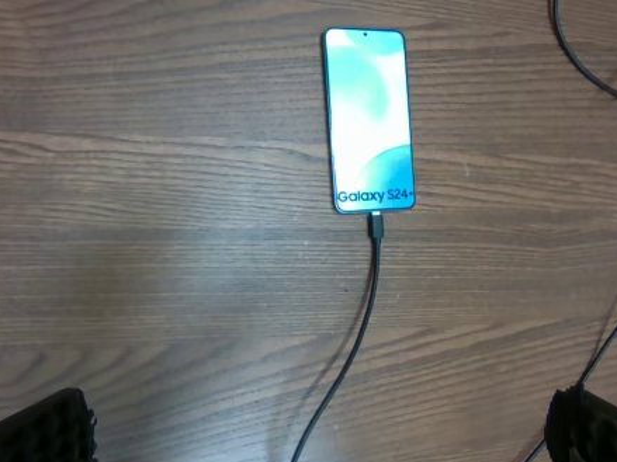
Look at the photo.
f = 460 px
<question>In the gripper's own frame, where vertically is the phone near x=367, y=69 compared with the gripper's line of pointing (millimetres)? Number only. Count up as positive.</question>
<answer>42</answer>
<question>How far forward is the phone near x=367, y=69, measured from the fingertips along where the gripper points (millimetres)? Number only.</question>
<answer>352</answer>
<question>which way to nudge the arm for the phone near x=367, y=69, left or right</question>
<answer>right</answer>
